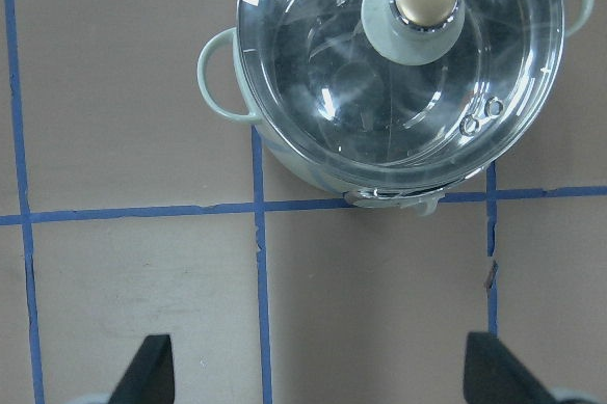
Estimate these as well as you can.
Q1. in my own camera frame should I move up or down so I'm pointing straight at the lid near (x=386, y=125)
[1] up
[2] down
A1. 1

Q2. What is the remaining forward travel for the fingers to reach the lid near (x=386, y=125)?
[1] 11.7 inches
[2] 3.2 inches
[3] 6.2 inches
A2. 1

Q3. How far must I translate sideways so my jaws align with the lid near (x=386, y=125)?
[1] left: 2.9 inches
[2] right: 2.9 inches
A3. 2

